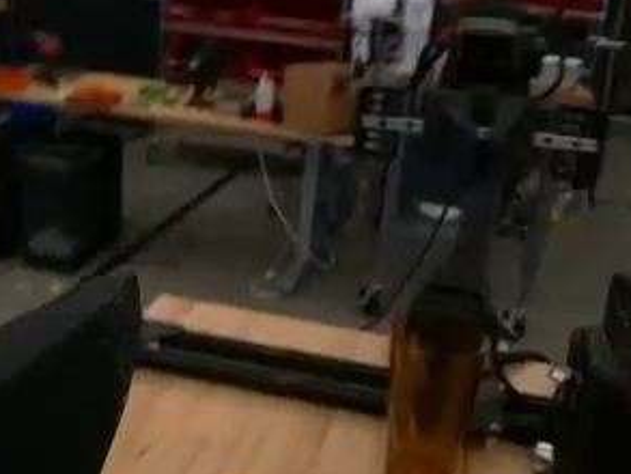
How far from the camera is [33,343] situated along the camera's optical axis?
79 mm

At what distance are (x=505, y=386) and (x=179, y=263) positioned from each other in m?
2.669

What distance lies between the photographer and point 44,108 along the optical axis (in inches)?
122.18

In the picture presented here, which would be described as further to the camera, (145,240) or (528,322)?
(145,240)

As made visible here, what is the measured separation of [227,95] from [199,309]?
242.1 cm

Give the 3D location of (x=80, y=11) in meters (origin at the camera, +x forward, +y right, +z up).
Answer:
(4.801, -1.644, 1.578)

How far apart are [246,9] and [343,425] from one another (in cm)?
420.4

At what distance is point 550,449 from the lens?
66.3 cm

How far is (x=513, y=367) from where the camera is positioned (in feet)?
2.971

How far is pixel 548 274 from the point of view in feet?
11.312

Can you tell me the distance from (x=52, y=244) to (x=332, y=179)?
4.352ft

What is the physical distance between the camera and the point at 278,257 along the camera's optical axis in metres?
3.523

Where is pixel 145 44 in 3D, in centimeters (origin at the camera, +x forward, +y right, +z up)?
(481.6, -118.9, 135.1)

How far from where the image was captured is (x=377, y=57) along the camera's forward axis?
8.970ft

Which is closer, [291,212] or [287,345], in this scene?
[287,345]

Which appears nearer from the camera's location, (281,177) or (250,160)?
(281,177)

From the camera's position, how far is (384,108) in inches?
21.06

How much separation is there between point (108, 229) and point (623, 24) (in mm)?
3878

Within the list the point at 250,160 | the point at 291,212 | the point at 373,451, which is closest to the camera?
the point at 373,451

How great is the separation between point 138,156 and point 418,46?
279.4 centimetres

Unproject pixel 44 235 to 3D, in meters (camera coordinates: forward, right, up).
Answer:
(3.115, -1.203, 0.007)

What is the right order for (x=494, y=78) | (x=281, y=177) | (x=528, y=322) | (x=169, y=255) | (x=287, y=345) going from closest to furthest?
(x=494, y=78) < (x=287, y=345) < (x=528, y=322) < (x=169, y=255) < (x=281, y=177)

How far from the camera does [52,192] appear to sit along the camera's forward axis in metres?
3.019
